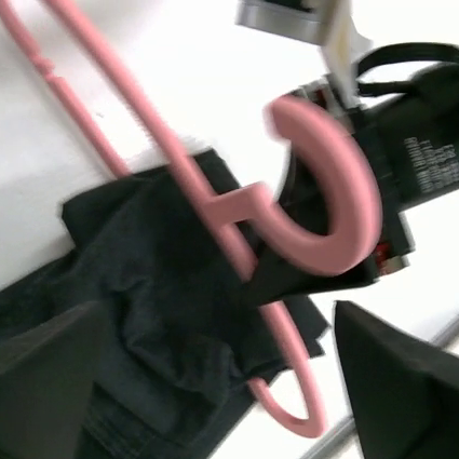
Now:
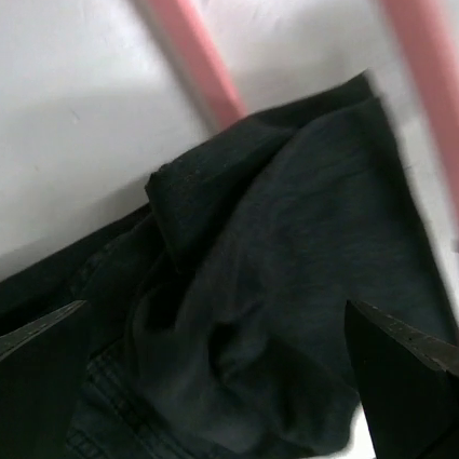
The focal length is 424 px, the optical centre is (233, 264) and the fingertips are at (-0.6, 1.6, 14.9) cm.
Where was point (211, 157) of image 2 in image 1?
[100, 193]
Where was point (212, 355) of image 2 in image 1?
[118, 329]
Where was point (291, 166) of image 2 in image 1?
[143, 196]
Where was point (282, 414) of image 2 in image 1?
[175, 369]
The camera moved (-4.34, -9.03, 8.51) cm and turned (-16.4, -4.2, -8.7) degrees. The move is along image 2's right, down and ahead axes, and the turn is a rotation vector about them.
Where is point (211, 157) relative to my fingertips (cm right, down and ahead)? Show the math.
Same point in image 1: (100, 193)
Lens distortion: small
With the camera's turn undone = (100, 193) rotated by (16.4, 4.2, 8.7) degrees = (145, 42)
Shift in y = 42 - 157 = -115 px
Pixels from centre = 42 - 264 = -222 px
Depth = (focal length * move down - pixels from centre * move ahead) / shift = (424 * (-9.03) - (-222) * 8.51) / (-115) = (-3828.72 - (-1889.22)) / (-115) = -1939.5 / (-115) = 16.9 cm
Right of the camera = (x - centre x) * depth / focal length = (211 - 233) * 16.9 / 424 = -0.9 cm
Down from the camera = (y - centre y) * depth / focal length = (157 - 264) * 16.9 / 424 = -4.3 cm
From the fingertips = (right, down, depth) - fingertips = (-0.9, -4.3, 16.9) - (-0.6, 1.6, 14.9) = (-0.3, -5.9, 2.0) cm
Would the fingertips close on that exact spot? no
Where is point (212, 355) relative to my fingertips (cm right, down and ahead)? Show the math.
Same point in image 1: (118, 329)
Lens distortion: small
With the camera's turn undone = (118, 329) rotated by (16.4, 4.2, 8.7) degrees = (151, 192)
Shift in y = 192 - 355 = -163 px
Pixels from centre = 192 - 264 = -72 px
Depth = (focal length * move down - pixels from centre * move ahead) / shift = (424 * (-9.03) - (-72) * 8.51) / (-163) = (-3828.72 - (-612.72)) / (-163) = -3216 / (-163) = 19.7 cm
Right of the camera = (x - centre x) * depth / focal length = (212 - 233) * 19.7 / 424 = -1.0 cm
Down from the camera = (y - centre y) * depth / focal length = (355 - 264) * 19.7 / 424 = 4.2 cm
From the fingertips = (right, down, depth) - fingertips = (-1.0, 4.2, 19.7) - (-0.6, 1.6, 14.9) = (-0.4, 2.6, 4.8) cm
Would the fingertips close on that exact spot? no
